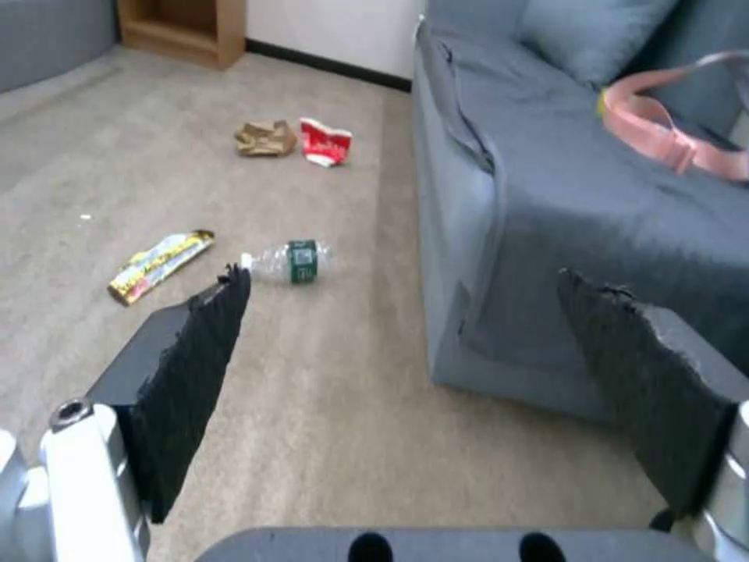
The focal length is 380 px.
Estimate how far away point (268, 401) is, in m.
0.602
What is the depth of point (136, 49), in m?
1.548
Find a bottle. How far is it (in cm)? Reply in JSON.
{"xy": [297, 262], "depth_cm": 76.9}
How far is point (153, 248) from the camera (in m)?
0.747
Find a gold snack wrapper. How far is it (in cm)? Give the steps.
Position in the image: (152, 266)
Opposite edges: (151, 248), (170, 275)
Size in pixels = √((170 − 151)² + (275 − 248)²) = 33 px
True size ≈ 6.0 cm
Depth = focal length × true size ÷ size in pixels = 380 × 6.0 ÷ 33 = 69.1 cm
